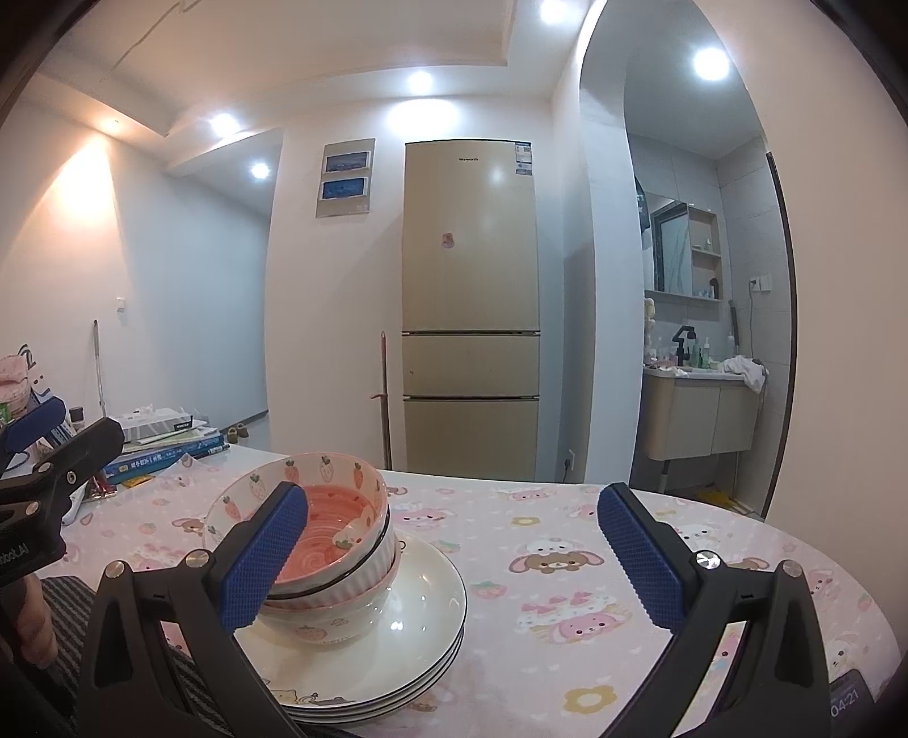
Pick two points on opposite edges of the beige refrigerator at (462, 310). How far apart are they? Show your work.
Actual span: about 50.3 cm
Edge pixels: (403, 310), (538, 310)
Apparent span = 538 - 403 = 135 px
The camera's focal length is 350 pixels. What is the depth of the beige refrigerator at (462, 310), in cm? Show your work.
Depth = focal length * actual span / apparent span = 350 * 50.3 / 135 = 130.4 cm
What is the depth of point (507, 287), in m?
1.247
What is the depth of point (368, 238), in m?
1.715
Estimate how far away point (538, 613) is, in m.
0.238
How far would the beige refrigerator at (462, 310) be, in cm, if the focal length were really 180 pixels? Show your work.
Depth = focal length * actual span / apparent span = 180 * 50.3 / 135 = 67.1 cm
